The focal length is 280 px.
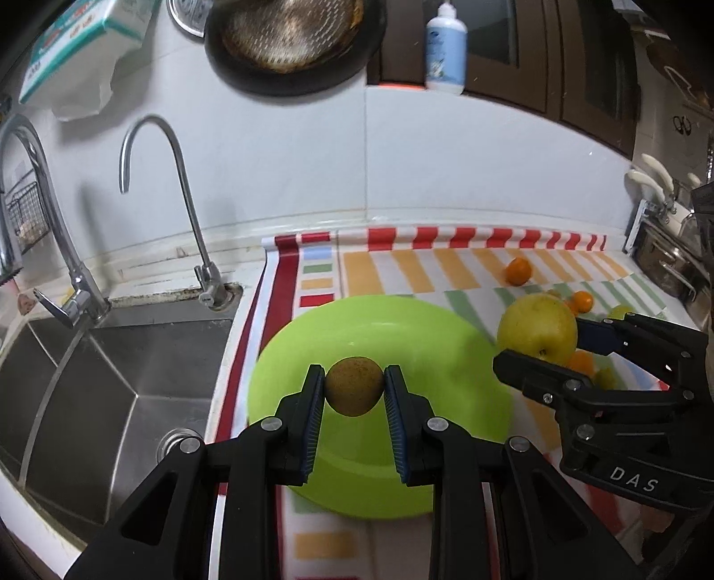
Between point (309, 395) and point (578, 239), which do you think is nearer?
point (309, 395)

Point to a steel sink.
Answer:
(111, 379)

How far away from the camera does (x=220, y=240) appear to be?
15.16 inches

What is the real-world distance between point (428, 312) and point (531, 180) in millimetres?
339

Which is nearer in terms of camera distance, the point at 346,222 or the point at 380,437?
the point at 380,437

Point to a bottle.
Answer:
(445, 48)

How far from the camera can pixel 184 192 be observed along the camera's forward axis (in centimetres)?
25.0

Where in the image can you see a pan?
(290, 40)

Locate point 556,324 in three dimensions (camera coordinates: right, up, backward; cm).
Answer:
(9.9, -1.0, -10.7)

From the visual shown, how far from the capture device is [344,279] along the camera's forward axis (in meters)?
0.360

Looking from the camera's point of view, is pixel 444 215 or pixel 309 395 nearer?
pixel 309 395

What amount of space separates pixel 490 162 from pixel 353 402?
42.0cm

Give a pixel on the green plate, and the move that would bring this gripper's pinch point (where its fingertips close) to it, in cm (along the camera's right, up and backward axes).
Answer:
(401, 338), offset (4.8, 0.0, -13.7)

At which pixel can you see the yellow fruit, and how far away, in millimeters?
(537,328), 112 millimeters

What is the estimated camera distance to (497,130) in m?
0.318

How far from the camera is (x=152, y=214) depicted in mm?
343

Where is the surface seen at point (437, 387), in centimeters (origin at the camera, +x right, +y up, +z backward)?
(7.2, -7.4, -22.3)

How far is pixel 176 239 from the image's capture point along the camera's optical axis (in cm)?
37.7

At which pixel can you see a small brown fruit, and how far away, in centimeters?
[353, 386], 10.7 centimeters

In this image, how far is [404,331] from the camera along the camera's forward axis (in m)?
0.272

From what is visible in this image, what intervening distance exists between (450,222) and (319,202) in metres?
0.209

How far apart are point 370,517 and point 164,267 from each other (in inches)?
18.30

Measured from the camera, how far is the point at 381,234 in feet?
1.285
